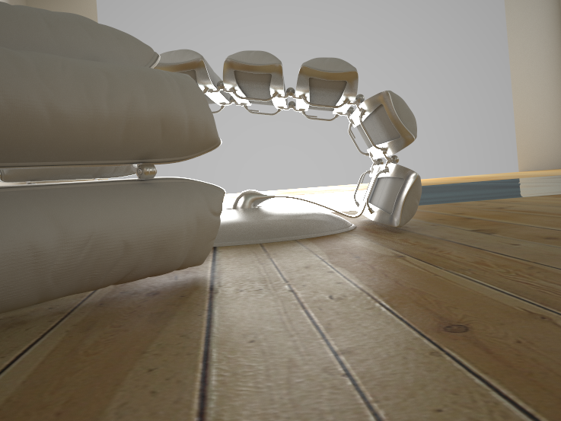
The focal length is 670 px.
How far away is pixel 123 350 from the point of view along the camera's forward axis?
1.89ft

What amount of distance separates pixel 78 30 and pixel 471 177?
6228 mm

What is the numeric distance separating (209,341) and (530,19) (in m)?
7.90

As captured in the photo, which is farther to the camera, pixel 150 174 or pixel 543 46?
pixel 543 46

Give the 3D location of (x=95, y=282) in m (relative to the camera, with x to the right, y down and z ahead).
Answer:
(-0.22, 0.08, 0.79)

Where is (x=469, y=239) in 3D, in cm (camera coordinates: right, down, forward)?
(34, 5, 121)

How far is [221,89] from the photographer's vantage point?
1533 millimetres

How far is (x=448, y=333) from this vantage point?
55cm

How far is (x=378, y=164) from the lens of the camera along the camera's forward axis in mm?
1805

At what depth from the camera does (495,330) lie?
21.6 inches

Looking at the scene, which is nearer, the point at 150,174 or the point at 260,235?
the point at 150,174

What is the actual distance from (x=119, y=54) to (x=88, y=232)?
34 cm

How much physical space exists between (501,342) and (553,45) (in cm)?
793

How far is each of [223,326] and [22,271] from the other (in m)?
0.21

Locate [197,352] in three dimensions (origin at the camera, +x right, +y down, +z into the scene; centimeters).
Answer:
(-7, 11, 55)

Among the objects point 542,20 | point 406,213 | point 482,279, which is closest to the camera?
point 482,279

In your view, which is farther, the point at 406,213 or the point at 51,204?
the point at 406,213

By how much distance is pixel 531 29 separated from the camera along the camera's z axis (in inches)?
298

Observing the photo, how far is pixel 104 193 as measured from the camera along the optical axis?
0.82 meters

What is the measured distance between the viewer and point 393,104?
139cm

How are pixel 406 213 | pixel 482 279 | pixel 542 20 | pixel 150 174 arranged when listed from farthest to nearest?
1. pixel 542 20
2. pixel 406 213
3. pixel 150 174
4. pixel 482 279

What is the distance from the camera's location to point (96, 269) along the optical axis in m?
0.78

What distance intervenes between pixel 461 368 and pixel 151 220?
489mm
